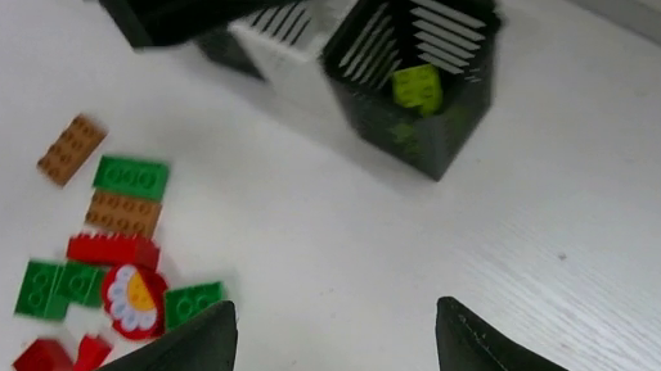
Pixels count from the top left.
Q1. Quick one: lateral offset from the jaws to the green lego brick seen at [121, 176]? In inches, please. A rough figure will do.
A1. In the left-right direction, the green lego brick seen at [121, 176] is displaced from the claw by 8 inches to the left.

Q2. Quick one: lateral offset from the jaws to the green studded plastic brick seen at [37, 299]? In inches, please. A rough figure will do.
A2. In the left-right direction, the green studded plastic brick seen at [37, 299] is displaced from the claw by 10 inches to the left.

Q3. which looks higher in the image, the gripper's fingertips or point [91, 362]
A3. In the image, the gripper's fingertips appear higher than point [91, 362].

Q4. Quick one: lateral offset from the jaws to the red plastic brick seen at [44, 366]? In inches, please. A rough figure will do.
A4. In the left-right direction, the red plastic brick seen at [44, 366] is displaced from the claw by 9 inches to the left.

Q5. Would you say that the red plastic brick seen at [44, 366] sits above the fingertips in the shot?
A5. No.

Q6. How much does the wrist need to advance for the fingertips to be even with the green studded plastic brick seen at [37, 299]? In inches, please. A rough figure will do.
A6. The fingertips would draw even with the green studded plastic brick seen at [37, 299] after a forward move of 6 inches.

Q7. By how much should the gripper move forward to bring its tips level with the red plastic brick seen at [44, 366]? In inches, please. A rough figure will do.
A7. For the fingertips to be even with the red plastic brick seen at [44, 366], the arm must advance 4 inches.

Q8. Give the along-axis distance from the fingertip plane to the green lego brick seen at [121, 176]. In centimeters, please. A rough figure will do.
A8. Counting only the direction the gripper points, the green lego brick seen at [121, 176] is ahead of the jaw tips by 24 centimeters.

